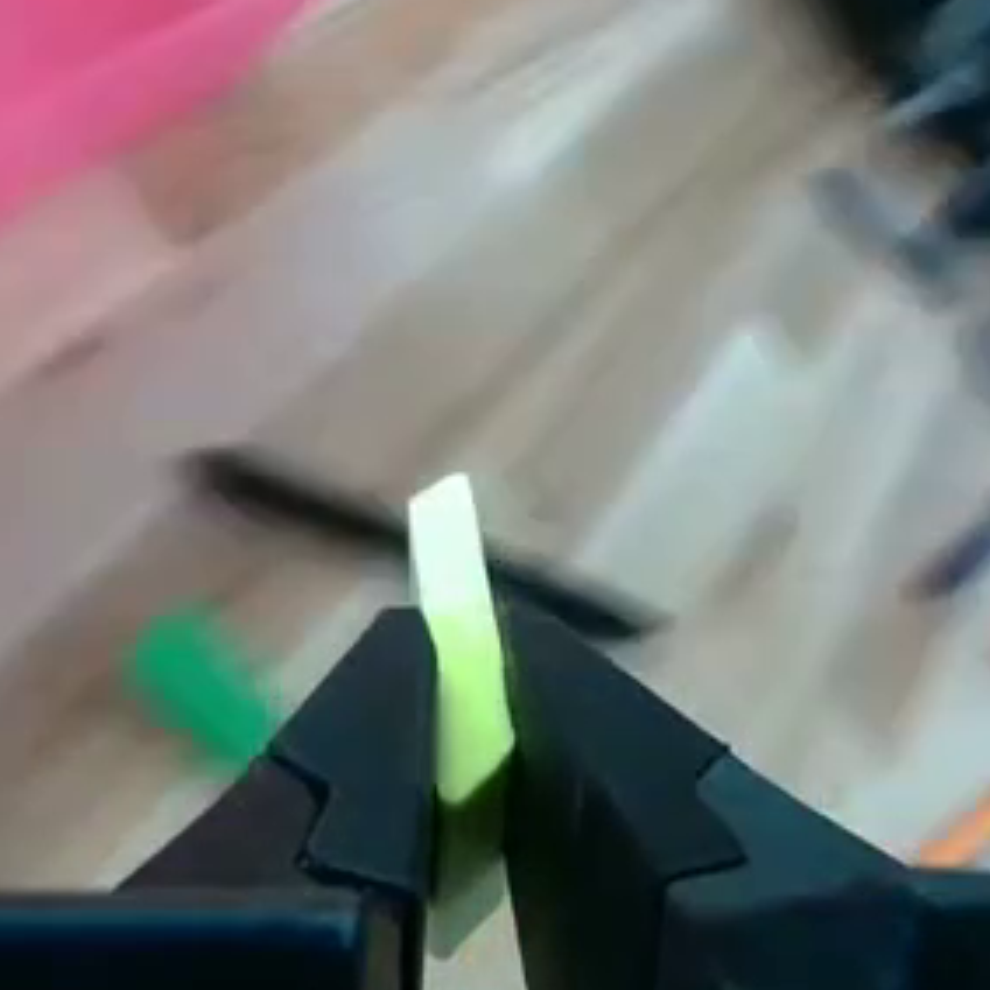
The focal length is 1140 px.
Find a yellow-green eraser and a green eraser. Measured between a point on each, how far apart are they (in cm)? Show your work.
Yellow-green eraser: pixel (456, 641), depth ≈ 9.8 cm
Green eraser: pixel (194, 683), depth ≈ 24.9 cm
Offset in the image plane ≈ 5.6 cm
Depth offset = 24.9 − 9.8 = 15.1 cm
Straight-line distance = √(offset in the image plane² + depth offset²) = √(5.6² + 15.1²) = 16.1 cm
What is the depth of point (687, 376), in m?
0.376
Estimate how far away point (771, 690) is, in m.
0.347
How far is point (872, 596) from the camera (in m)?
0.387
